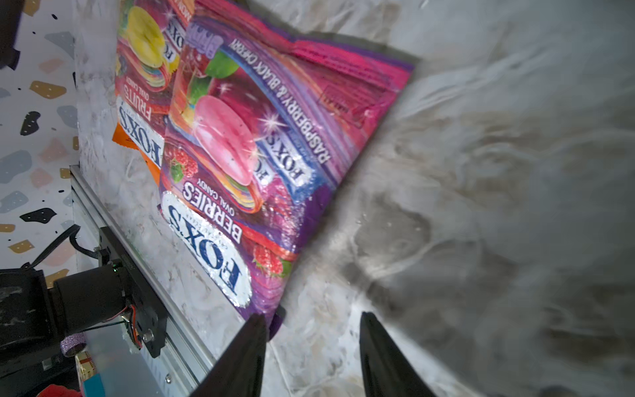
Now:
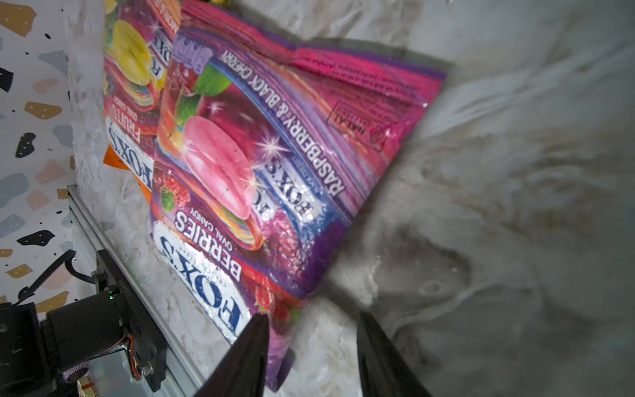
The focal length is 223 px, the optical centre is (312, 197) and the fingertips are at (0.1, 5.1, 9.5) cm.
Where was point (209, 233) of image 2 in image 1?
[213, 201]
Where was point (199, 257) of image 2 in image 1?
[204, 223]
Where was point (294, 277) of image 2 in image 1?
[287, 234]
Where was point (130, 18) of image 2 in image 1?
[145, 4]
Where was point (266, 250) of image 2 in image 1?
[264, 211]
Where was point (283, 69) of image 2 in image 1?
[284, 58]
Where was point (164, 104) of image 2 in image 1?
[177, 85]
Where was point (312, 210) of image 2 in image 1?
[304, 175]
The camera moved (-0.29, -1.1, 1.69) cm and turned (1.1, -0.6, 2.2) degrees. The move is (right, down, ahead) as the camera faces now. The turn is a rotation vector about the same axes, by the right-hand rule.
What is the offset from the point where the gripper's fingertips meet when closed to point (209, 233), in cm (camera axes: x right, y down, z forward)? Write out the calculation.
Same point in image 1: (213, 201)
Lens distortion: small
Corrected for the turn = (213, 201) rotated by (-1.1, 0.6, -2.2) degrees = (216, 209)
Disparity in y = 209 - 233 = -24 px
Pixels from centre = 209 - 197 = 12 px
Depth = (focal length * move down - pixels from centre * move ahead) / disparity = (223 * (-1.1) - 12 * 1.69) / (-24) = (-245.3 - 20.28) / (-24) = -265.58 / (-24) = 11.1 cm
Right of the camera: about -5.1 cm
Down from the camera: about 1.6 cm
Offset = (right, down, depth) - fingertips = (-5.1, 1.6, 11.1) - (0.1, 5.1, 9.5) = (-5.2, -3.5, 1.6) cm
Would the fingertips close on that exact spot? no
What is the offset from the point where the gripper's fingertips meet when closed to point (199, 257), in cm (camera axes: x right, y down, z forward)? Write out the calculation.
Same point in image 1: (204, 223)
Lens distortion: small
Corrected for the turn = (204, 223) rotated by (-1.1, 0.6, -2.2) degrees = (208, 231)
Disparity in y = 231 - 257 = -26 px
Pixels from centre = 231 - 197 = 34 px
Depth = (focal length * move down - pixels from centre * move ahead) / disparity = (223 * (-1.1) - 34 * 1.69) / (-26) = (-245.3 - 57.46) / (-26) = -302.76 / (-26) = 11.6 cm
Right of the camera: about -5.9 cm
Down from the camera: about 2.9 cm
Offset = (right, down, depth) - fingertips = (-5.9, 2.9, 11.6) - (0.1, 5.1, 9.5) = (-6.0, -2.2, 2.1) cm
Would the fingertips close on that exact spot? no
